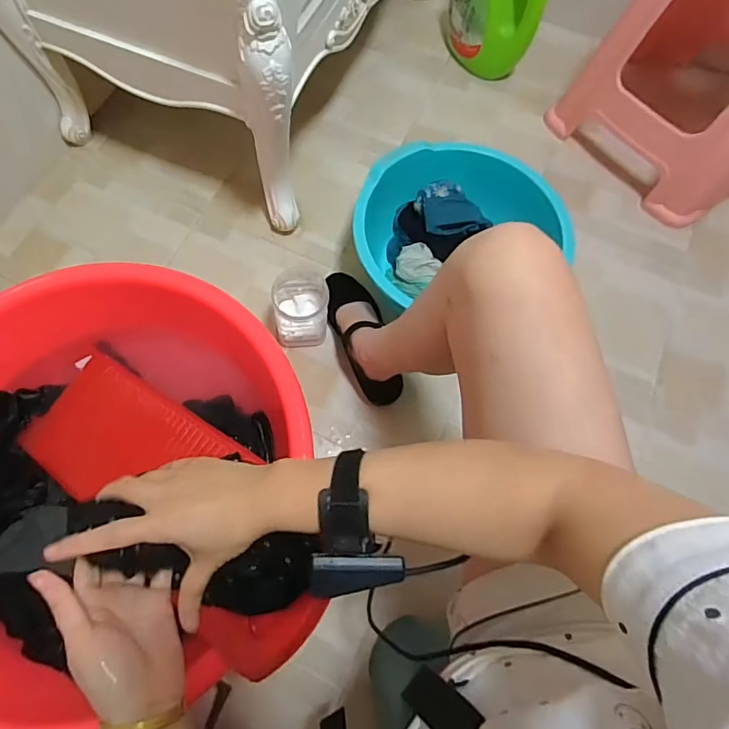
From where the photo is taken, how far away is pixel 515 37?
1.071 m

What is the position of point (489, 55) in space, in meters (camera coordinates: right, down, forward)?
(0.279, -0.714, 1.117)

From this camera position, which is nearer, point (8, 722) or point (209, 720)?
point (8, 722)

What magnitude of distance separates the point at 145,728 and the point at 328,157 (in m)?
0.934

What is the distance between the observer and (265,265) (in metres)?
0.975

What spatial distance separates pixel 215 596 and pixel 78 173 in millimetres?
905

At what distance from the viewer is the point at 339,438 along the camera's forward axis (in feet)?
2.852

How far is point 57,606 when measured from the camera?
35.0cm

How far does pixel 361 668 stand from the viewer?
0.777 metres

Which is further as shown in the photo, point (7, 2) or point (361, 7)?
point (361, 7)

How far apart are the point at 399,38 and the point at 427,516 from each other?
1.214 meters

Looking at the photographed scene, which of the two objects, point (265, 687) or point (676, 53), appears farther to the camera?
point (676, 53)

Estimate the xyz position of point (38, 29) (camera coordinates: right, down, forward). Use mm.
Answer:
(-581, -598, 762)

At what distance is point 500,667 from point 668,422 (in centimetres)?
67.4

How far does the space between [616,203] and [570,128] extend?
0.196 meters

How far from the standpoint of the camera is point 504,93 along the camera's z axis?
3.833 feet

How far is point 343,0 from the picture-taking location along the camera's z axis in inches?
31.84

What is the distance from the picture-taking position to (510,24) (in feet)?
3.457

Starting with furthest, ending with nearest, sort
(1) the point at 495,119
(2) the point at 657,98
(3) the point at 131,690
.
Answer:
(2) the point at 657,98
(1) the point at 495,119
(3) the point at 131,690

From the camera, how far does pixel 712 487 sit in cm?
90.0

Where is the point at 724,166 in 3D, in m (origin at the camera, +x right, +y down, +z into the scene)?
(0.626, -0.359, 0.940)

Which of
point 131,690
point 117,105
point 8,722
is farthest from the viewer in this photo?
point 117,105

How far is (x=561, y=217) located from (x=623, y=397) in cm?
34.6
